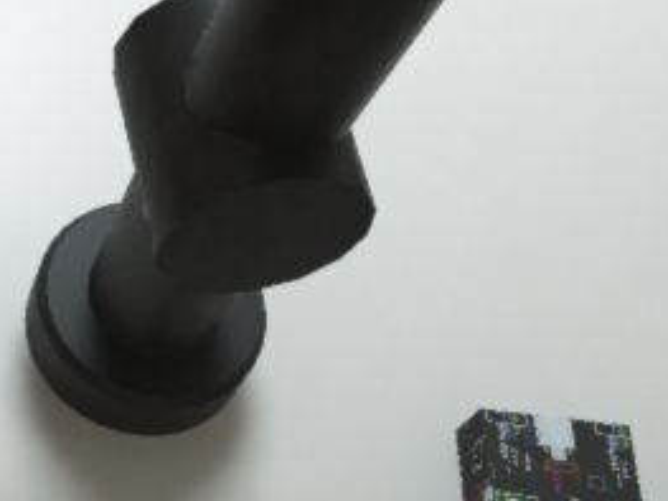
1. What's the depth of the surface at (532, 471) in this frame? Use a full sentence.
The range from the camera to the surface at (532, 471) is 69 cm.
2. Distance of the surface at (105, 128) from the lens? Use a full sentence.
The surface at (105, 128) lies at roughly 74 cm from the camera.
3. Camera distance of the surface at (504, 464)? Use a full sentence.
Along the camera's viewing axis, the surface at (504, 464) is 68 cm out.
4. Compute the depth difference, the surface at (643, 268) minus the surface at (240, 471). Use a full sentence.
Along the optical axis, the surface at (643, 268) is offset behind the surface at (240, 471) by 14 cm.
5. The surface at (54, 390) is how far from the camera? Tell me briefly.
The surface at (54, 390) sits 65 cm from the camera.
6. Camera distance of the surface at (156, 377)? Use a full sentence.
The surface at (156, 377) appears at a camera distance of 63 cm.
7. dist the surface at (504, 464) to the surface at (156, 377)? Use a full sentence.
A string stretched from the surface at (504, 464) to the surface at (156, 377) would measure 16 cm.
